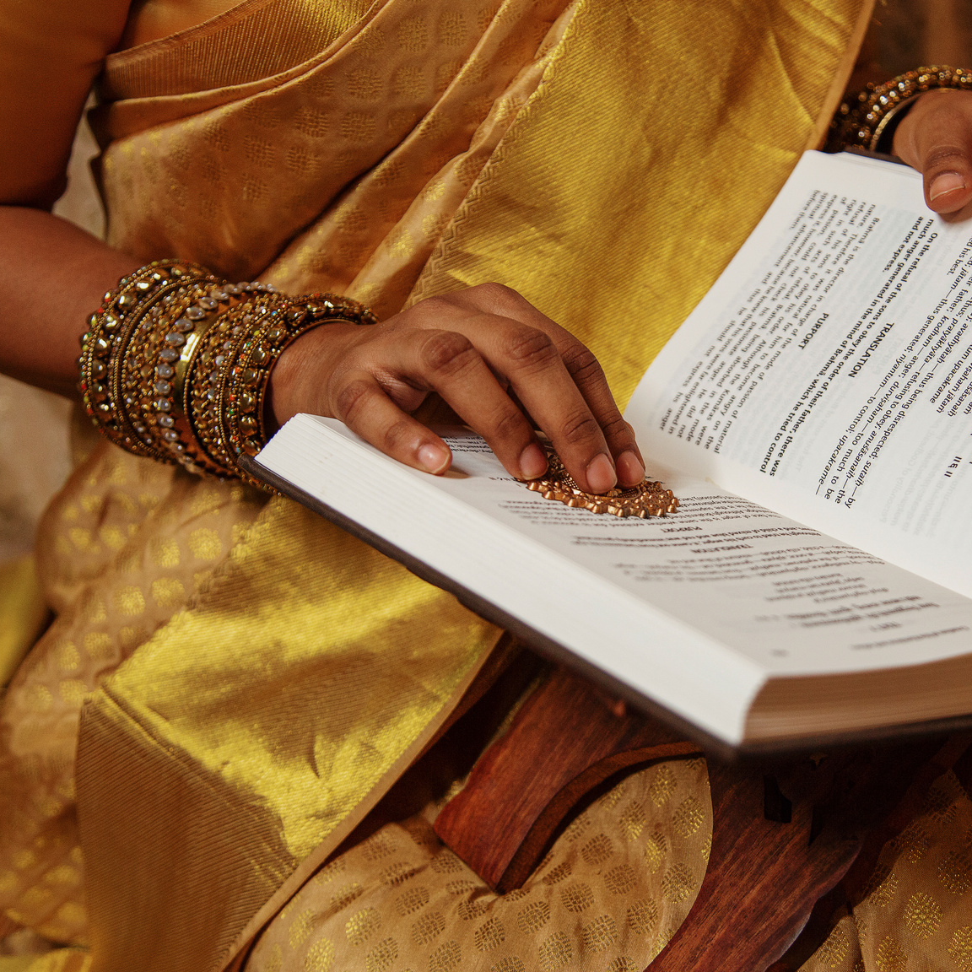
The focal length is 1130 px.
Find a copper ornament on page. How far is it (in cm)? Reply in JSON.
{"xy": [602, 501], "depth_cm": 33.0}
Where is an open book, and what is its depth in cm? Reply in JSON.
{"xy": [886, 467], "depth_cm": 34.7}
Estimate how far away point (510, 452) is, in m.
0.34
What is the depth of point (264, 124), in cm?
45.5
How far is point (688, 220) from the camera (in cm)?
48.4
